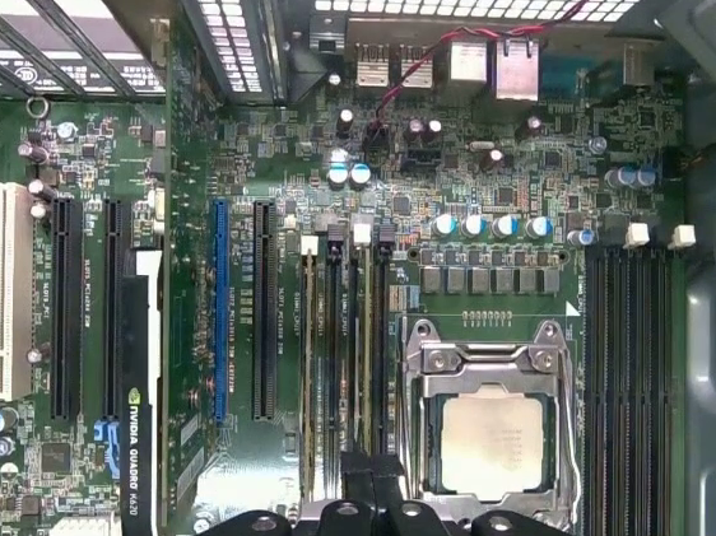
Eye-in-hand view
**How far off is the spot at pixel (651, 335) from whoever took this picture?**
227 mm

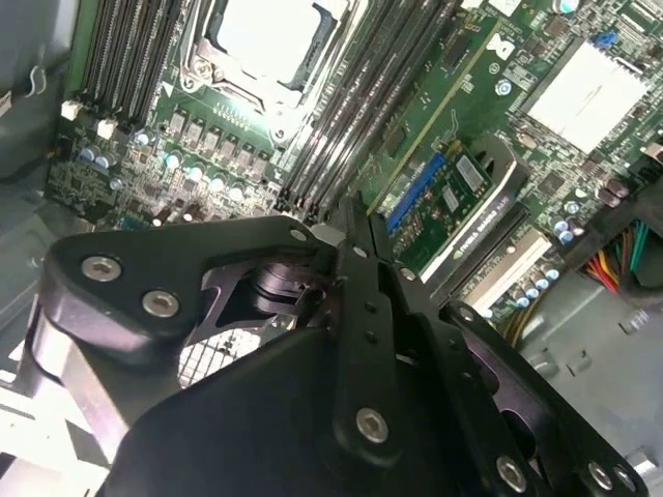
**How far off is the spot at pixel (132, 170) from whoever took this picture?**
255 mm

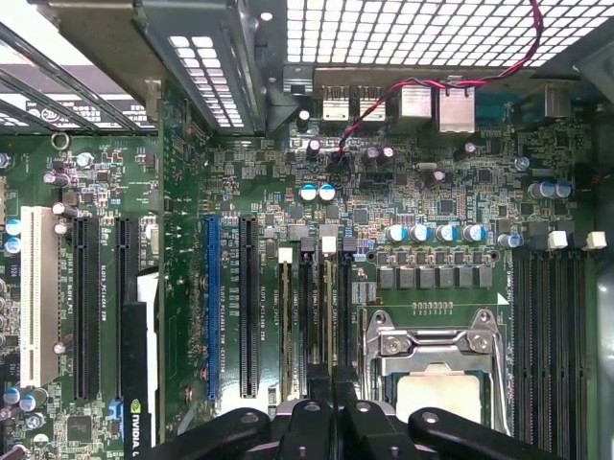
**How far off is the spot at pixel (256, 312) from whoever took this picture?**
194 mm

